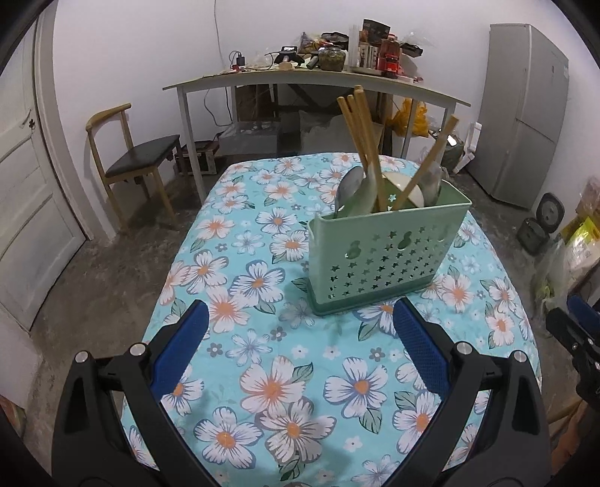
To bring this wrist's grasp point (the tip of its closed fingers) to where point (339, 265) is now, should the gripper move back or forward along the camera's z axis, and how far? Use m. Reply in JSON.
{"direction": "forward", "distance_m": 0.089}

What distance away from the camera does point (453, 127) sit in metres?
0.110

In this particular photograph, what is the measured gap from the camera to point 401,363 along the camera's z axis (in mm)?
215

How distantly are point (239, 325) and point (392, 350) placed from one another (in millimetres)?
182

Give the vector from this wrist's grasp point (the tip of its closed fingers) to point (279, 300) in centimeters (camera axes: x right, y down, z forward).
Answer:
(-2.7, 4.3, 15.2)

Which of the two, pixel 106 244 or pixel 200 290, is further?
pixel 106 244

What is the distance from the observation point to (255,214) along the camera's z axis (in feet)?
1.324

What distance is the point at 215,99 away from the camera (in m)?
1.646

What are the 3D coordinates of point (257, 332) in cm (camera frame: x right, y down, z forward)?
(-5.1, 10.9, 24.7)

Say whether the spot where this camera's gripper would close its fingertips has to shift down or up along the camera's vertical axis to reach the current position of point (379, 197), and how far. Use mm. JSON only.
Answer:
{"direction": "up", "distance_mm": 69}

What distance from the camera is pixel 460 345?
6.4cm

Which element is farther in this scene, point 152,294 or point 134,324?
point 152,294

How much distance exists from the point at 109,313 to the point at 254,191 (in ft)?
2.956

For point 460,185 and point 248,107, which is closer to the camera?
point 248,107

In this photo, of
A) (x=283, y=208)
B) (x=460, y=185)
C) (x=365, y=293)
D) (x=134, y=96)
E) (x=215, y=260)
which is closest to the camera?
(x=365, y=293)

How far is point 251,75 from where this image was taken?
0.665 meters

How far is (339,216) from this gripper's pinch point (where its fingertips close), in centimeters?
13.3

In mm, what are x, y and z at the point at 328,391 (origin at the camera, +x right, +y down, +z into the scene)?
(27, 155, 196)

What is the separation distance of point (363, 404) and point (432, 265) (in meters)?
0.193

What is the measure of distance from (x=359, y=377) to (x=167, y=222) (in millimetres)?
1282

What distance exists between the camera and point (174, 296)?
0.902ft

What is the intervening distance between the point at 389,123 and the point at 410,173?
1.296 meters

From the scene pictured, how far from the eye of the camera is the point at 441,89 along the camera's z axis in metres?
1.473

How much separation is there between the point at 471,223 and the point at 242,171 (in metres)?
0.532

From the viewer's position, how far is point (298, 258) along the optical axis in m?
0.332

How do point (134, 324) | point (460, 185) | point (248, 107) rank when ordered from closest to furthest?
point (134, 324)
point (248, 107)
point (460, 185)

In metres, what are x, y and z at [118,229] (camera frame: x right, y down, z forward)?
(-1.125, -0.053, 1.091)
